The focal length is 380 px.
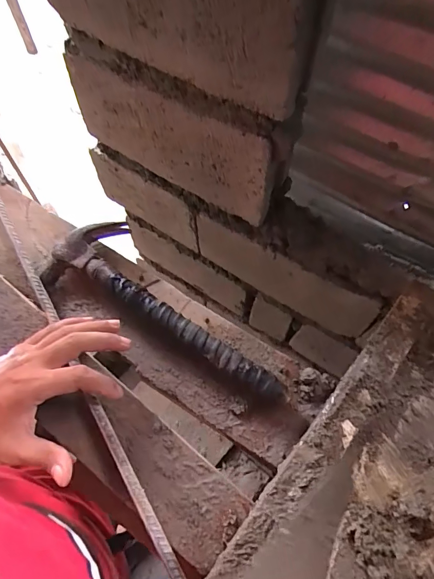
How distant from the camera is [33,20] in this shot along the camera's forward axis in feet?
7.248

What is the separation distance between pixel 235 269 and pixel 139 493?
57.9cm

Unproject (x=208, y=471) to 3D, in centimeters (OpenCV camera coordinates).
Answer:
(-0.8, 18.1, 38.2)

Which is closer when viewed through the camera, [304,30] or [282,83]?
[304,30]

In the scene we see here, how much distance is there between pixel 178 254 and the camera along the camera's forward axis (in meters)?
0.979

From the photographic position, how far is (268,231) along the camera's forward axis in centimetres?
68.4

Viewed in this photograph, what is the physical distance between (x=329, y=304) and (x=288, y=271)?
0.101m

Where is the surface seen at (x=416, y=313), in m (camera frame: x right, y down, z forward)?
(0.228, 0.027, 0.439)

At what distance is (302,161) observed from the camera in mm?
749

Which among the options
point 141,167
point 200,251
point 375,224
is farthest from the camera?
point 200,251

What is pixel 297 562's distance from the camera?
341 mm

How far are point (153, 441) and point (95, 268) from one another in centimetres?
21.1

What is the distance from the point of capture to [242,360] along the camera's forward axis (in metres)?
0.410

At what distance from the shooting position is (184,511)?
364 millimetres

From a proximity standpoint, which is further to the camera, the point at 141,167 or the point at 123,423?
the point at 141,167

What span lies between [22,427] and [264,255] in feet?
1.697

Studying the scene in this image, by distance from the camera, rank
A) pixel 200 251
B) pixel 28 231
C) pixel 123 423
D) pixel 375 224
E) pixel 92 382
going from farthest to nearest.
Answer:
pixel 200 251
pixel 375 224
pixel 28 231
pixel 123 423
pixel 92 382

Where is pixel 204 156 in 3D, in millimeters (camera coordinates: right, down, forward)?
(-19, -211, 610)

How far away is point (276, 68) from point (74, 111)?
6.978 feet

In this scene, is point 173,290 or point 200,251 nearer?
point 173,290

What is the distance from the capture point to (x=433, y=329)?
16.96 inches

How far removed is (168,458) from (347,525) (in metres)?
0.178

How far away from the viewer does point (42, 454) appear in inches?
12.81
